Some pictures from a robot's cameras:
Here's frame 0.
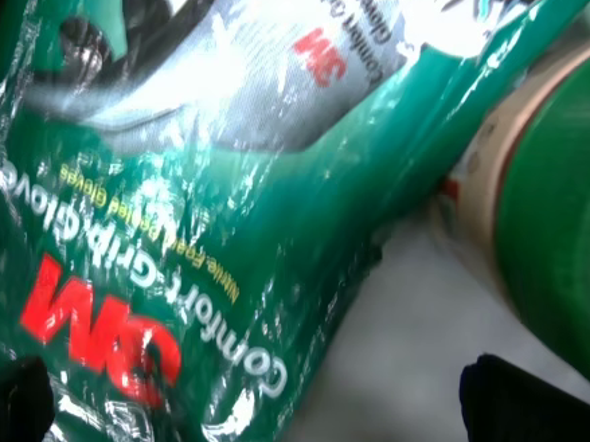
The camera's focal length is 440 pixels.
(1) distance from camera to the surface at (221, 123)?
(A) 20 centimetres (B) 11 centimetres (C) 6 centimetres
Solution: B
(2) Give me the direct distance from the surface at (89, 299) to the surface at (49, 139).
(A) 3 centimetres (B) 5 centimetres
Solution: B
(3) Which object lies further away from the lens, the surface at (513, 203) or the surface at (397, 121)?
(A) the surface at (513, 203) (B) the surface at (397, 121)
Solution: B
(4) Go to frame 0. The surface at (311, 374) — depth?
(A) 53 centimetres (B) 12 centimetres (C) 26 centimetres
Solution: B
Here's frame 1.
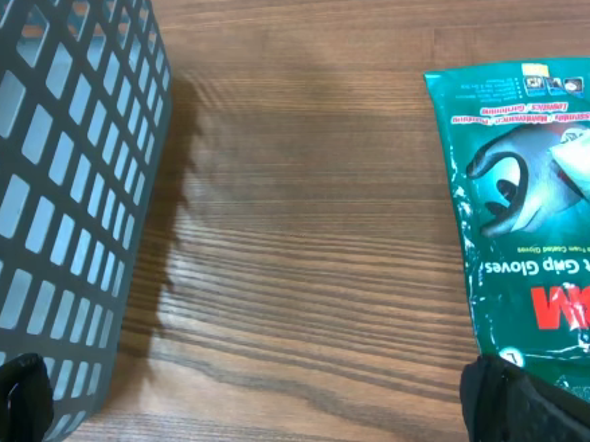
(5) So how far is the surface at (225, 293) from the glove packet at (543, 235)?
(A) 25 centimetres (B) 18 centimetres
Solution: A
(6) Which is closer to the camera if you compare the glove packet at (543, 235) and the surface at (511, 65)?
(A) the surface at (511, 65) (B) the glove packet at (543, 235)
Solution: B
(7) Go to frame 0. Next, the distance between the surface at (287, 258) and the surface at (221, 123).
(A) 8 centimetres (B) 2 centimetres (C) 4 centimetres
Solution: C
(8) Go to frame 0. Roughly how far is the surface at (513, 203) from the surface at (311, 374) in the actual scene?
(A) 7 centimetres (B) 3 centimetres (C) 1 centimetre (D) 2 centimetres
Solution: A
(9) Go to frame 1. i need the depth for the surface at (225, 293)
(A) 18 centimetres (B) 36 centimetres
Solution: B
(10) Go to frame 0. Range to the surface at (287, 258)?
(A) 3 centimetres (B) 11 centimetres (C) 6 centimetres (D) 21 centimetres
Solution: B
